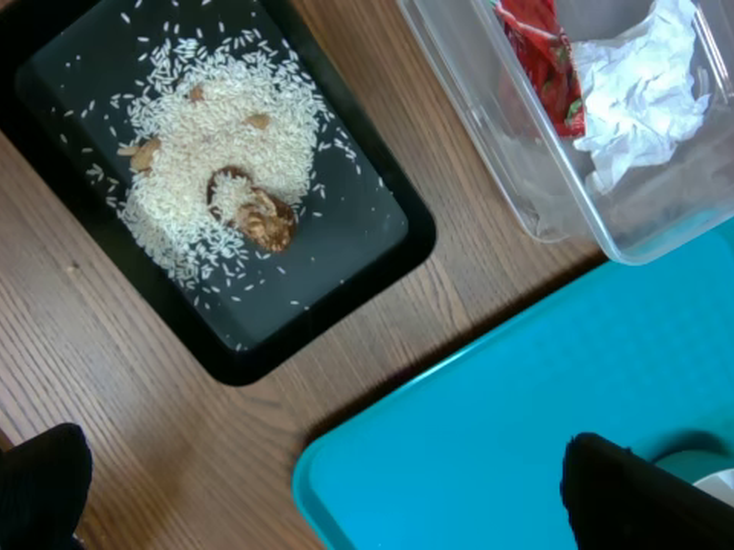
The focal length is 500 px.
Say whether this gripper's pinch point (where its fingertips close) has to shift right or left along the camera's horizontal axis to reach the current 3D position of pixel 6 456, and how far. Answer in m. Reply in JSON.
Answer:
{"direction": "left", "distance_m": 0.048}

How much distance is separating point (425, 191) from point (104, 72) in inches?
9.17

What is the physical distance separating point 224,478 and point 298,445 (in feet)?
0.218

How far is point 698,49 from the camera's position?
0.358m

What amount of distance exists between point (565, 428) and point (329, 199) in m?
0.274

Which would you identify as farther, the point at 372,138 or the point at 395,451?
the point at 395,451

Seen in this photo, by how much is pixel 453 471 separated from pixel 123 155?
1.162 feet

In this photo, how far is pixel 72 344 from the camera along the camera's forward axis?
1.146 feet

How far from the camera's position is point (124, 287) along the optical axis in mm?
347

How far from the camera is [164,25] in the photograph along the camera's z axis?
0.313m

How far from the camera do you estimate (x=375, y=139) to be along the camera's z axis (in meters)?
0.349

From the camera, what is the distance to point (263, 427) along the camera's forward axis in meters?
0.387

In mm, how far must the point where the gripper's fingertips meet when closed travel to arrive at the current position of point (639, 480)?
52

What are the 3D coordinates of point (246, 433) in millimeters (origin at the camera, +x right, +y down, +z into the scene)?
(-95, 125, 386)

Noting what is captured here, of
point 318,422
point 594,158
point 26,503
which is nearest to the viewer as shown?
point 26,503

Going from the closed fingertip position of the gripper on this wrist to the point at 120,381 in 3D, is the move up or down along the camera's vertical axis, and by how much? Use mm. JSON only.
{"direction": "down", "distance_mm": 46}

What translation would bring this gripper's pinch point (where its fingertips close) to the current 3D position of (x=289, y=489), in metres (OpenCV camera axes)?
(-0.056, 0.142, 0.307)

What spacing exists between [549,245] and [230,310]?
0.248 metres

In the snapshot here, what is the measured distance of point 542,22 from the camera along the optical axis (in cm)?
31.7

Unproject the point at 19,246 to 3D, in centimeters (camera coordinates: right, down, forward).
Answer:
(-24.4, -2.0, 32.9)

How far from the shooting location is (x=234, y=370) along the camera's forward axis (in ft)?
1.206

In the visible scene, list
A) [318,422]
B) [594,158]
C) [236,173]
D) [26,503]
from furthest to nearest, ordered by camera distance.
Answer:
[318,422] > [594,158] > [236,173] > [26,503]

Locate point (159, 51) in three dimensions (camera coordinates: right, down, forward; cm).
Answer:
(-13.6, -14.7, 31.6)

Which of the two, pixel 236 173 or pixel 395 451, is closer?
pixel 236 173

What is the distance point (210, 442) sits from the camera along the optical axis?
0.382 m

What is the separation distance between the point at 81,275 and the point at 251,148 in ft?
0.499

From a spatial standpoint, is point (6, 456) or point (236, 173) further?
point (236, 173)
